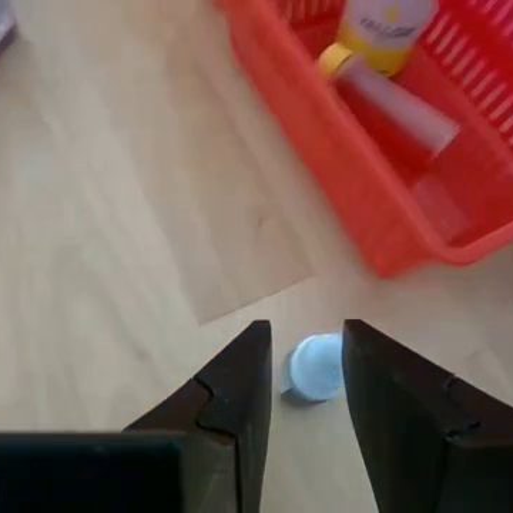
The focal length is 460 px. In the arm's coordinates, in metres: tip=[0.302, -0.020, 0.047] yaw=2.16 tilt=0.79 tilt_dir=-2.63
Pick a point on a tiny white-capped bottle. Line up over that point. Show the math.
Tiny white-capped bottle: at (314, 369)
Going straight down, the gripper lands at: (286, 365)
Error right in the picture ~ 0.007 m
Error up in the picture ~ -0.001 m
Picture right, in the arm's axes = (cos(yaw), sin(yaw)) = (cos(2.16), sin(2.16)) = (-0.556, 0.831)
Picture up, in the arm's axes = (-sin(yaw), cos(yaw)) = (-0.831, -0.556)
Move = error right * picture right + error up * picture up = 0.007 * (-0.556, 0.831) + (-0.001) * (-0.831, -0.556) = (-0.003, 0.006) m
New position = tip + move = (0.302, -0.020) + (-0.003, 0.006) = (0.299, -0.014) m
Distance to move = sqrt((-0.003)**2 + 0.006**2) = 0.007 m
Already lined up (within 0.02 m)? 0.007 < 0.02, so yes
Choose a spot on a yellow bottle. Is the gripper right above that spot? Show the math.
Yellow bottle: at (379, 30)
Going straight down, the gripper lands at: (286, 365)
Error right in the picture ~ 0.038 m
Error up in the picture ~ 0.131 m
Picture right, in the arm's axes = (cos(yaw), sin(yaw)) = (cos(2.16), sin(2.16)) = (-0.556, 0.831)
Picture up, in the arm's axes = (-sin(yaw), cos(yaw)) = (-0.831, -0.556)
Move = error right * picture right + error up * picture up = 0.038 * (-0.556, 0.831) + 0.131 * (-0.831, -0.556) = (-0.130, -0.041) m
New position = tip + move = (0.302, -0.020) + (-0.130, -0.041) = (0.172, -0.061) m
Distance to move = sqrt((-0.130)**2 + (-0.041)**2) = 0.136 m
Lined up (within 0.02 m)? 0.136 >= 0.02, so no
